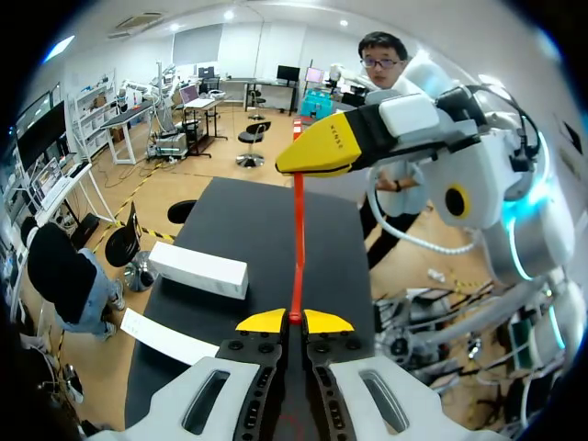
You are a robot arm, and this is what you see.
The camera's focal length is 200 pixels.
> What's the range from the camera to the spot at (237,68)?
Around 3.532 meters
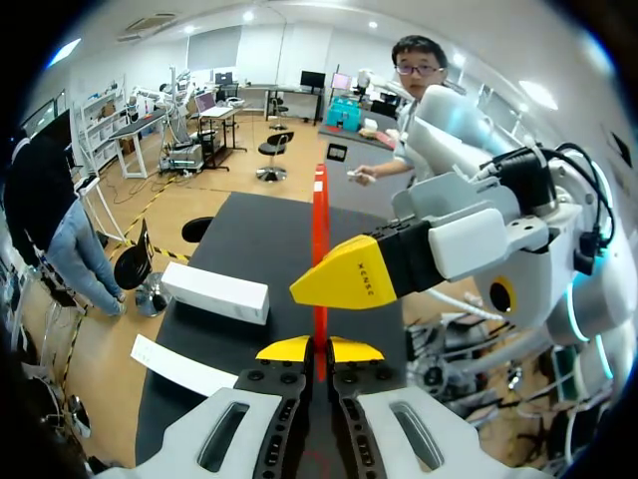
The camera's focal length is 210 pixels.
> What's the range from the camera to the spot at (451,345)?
Around 0.981 meters
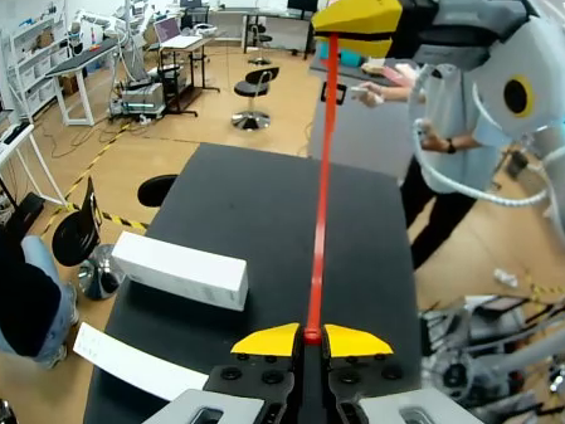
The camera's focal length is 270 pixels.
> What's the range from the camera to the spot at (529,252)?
Around 1.640 meters
